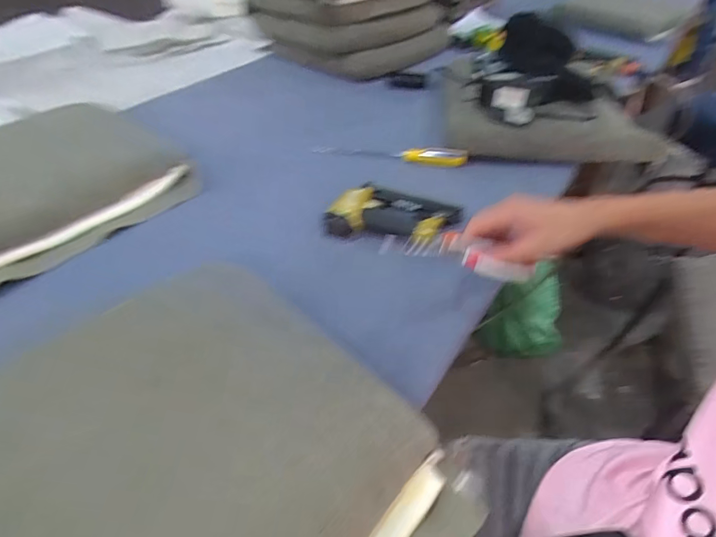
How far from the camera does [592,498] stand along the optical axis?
15.74 inches

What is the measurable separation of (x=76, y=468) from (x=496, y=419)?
1072 mm

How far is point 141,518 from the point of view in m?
0.324

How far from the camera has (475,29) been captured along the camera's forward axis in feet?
4.860

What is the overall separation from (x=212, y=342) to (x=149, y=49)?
2020 mm

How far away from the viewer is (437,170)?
796 millimetres

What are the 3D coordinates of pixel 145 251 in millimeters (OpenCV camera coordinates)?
(-328, -27, 658)

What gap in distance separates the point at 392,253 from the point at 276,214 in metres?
0.246

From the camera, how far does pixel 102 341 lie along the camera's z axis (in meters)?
0.438

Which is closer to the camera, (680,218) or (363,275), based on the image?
(680,218)

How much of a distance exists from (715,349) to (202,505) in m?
1.003

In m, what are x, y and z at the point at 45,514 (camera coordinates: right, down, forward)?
(-0.230, 0.182, 0.319)

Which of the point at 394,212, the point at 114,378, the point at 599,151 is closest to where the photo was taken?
the point at 114,378

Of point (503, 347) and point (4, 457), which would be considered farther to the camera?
point (503, 347)

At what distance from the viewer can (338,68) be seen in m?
1.141

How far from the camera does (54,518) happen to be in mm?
317

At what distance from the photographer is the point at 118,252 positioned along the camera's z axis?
2.172 feet

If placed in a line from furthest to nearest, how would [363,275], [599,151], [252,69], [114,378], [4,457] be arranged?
[252,69], [599,151], [363,275], [114,378], [4,457]

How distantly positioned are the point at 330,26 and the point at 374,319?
39.42 inches

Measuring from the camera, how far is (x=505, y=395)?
1.195 m

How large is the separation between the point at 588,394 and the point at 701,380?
47.5cm

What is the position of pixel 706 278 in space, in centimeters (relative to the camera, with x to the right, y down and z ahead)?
(84.7, 2.4, 92.8)
